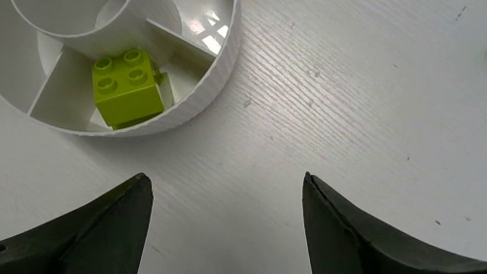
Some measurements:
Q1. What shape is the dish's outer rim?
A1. Round

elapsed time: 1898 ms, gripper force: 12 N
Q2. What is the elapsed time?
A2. 1898 ms

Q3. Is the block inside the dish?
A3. Yes, the block is sitting in one of the dish's compartments.

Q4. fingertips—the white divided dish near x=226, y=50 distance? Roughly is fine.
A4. 0.08 m

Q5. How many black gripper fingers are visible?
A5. Two

